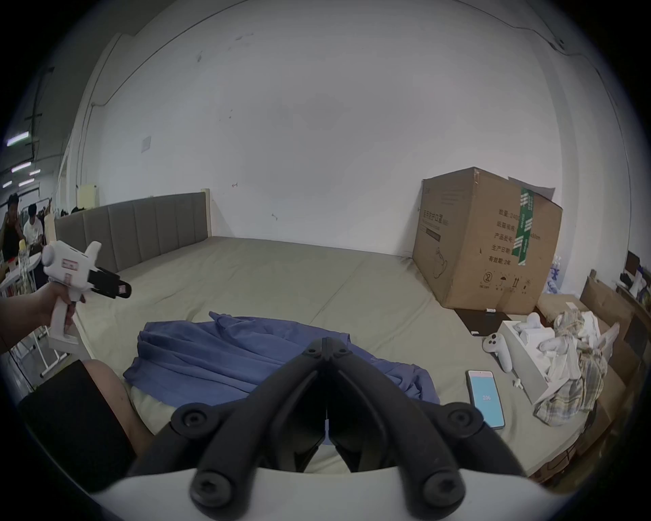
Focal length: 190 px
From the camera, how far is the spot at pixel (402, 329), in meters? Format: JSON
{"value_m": 0.480}
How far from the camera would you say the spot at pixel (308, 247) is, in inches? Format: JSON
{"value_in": 45.9}
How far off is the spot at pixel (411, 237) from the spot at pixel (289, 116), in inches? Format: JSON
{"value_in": 43.5}
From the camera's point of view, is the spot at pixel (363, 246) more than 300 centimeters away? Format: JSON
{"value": false}
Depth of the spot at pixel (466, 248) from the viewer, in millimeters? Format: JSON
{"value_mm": 517}
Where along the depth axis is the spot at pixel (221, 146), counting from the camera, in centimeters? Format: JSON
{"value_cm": 113.1}
